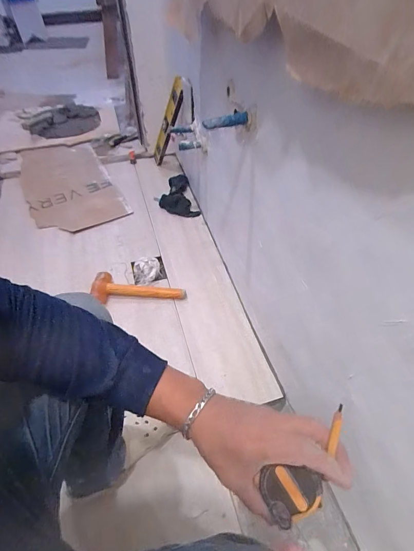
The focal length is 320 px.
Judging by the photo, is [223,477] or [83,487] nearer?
[223,477]

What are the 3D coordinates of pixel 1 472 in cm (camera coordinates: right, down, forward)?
(-23.9, 23.0, 37.5)

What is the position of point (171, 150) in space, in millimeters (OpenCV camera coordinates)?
(-164, -583, 1503)

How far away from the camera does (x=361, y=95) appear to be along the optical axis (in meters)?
0.312

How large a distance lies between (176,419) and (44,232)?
3.674ft

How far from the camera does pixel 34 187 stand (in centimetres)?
140.8

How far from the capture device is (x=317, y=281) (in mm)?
549

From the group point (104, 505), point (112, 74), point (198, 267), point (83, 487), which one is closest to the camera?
point (83, 487)

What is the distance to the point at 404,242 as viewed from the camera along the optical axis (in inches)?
13.70

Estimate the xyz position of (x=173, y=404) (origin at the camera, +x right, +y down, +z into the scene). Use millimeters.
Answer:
(-33, 128, 320)

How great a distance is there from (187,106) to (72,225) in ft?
1.986

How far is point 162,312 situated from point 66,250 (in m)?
0.451

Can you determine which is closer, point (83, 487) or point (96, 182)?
point (83, 487)

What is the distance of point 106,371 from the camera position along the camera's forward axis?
0.326 m

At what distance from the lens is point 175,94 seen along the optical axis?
110.3cm

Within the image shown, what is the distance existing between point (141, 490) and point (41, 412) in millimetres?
417

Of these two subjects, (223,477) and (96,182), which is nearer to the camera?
(223,477)

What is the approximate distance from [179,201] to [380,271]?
3.279ft

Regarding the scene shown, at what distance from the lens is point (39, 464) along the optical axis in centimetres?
39.6

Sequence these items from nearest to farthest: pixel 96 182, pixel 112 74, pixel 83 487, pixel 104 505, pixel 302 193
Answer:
pixel 302 193
pixel 83 487
pixel 104 505
pixel 96 182
pixel 112 74

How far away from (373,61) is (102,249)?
40.74 inches

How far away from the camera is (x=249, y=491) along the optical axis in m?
0.295

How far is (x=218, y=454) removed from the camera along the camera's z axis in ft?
0.993
